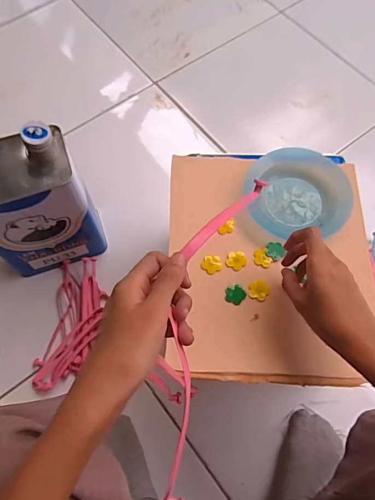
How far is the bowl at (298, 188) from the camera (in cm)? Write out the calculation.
Edges: (244, 190), (352, 190)
Physical size ≈ 13.5 cm
Size in pixels = 352 − 244 = 108 px
Focal length ≈ 390 px
Depth = focal length × physical size / size in pixels = 390 × 13.5 / 108 = 48.8 cm
